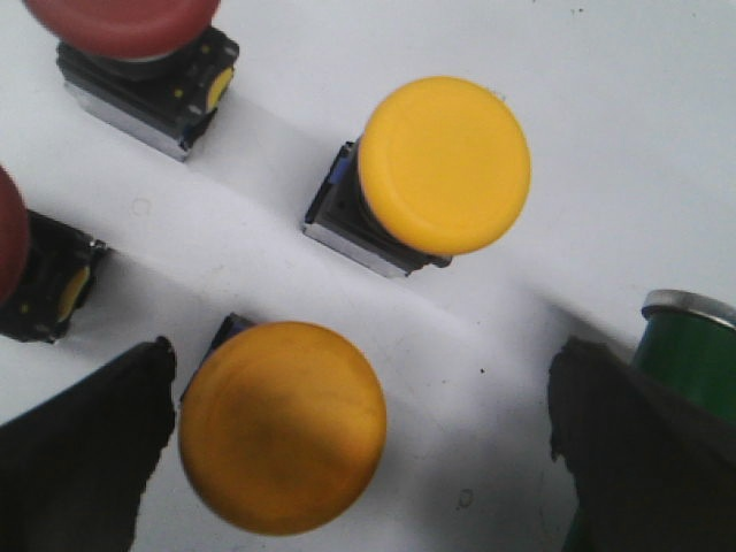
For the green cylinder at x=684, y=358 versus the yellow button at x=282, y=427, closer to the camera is the yellow button.
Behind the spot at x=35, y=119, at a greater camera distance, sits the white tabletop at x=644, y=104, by 6 centimetres.
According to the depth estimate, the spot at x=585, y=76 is 22 centimetres from the camera.
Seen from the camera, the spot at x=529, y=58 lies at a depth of 22 centimetres.
